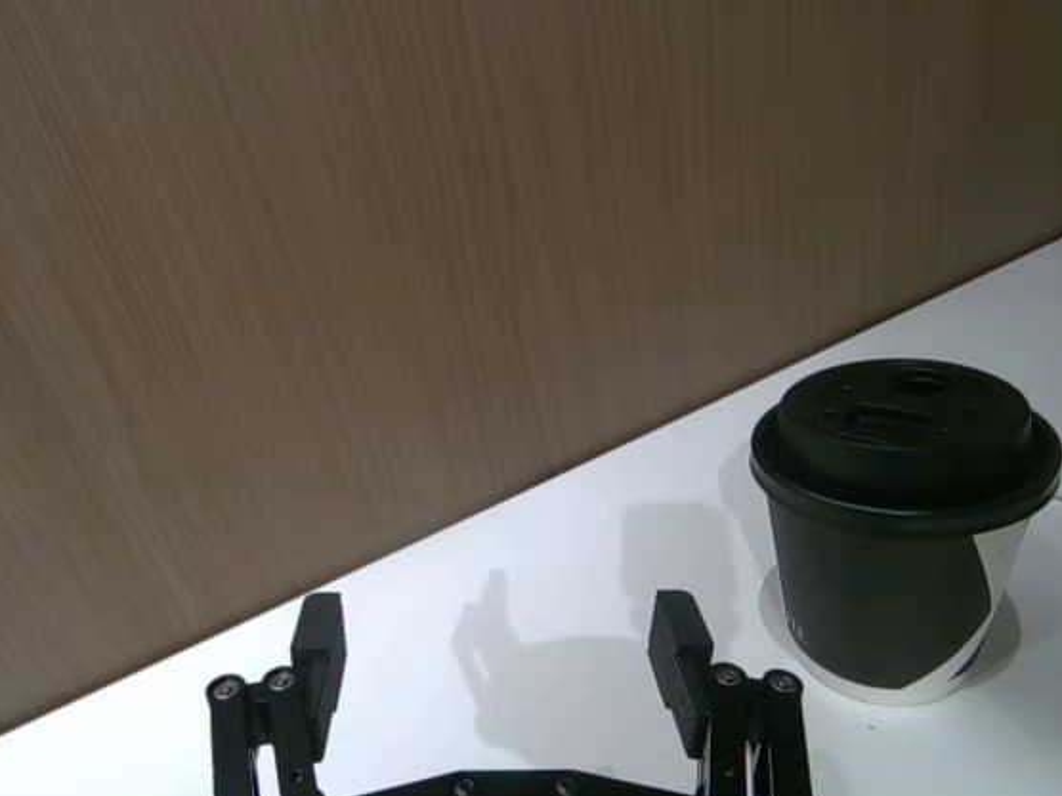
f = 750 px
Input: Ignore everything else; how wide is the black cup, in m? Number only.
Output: 0.086
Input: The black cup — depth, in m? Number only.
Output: 0.216
